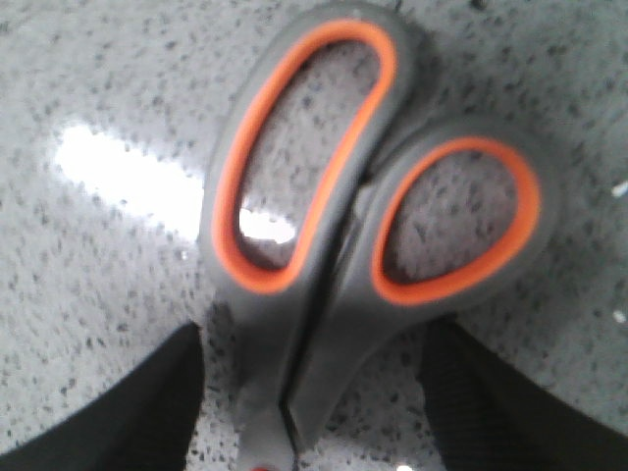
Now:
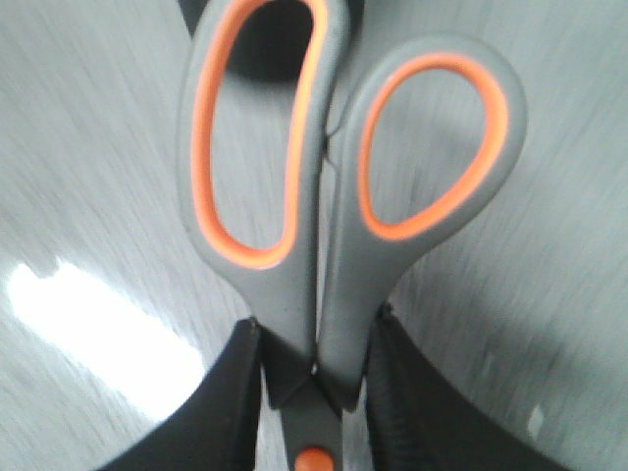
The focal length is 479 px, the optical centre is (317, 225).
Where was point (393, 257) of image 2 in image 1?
moved
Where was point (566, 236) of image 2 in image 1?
out of view
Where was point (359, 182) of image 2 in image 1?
moved
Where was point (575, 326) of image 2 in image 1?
out of view
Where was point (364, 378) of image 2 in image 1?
on the gripper
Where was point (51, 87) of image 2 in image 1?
out of view
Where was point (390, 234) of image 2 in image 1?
moved
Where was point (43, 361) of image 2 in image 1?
out of view
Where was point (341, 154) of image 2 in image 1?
moved
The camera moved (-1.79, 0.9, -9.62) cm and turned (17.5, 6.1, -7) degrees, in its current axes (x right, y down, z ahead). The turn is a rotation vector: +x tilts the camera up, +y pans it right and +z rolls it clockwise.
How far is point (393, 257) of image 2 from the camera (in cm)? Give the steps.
Same point in image 1: it moved, so can't triangulate
Depth ≈ 10.4 cm
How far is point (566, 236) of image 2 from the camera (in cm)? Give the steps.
Same point in image 1: out of view, so can't triangulate
Depth ≈ 22.2 cm
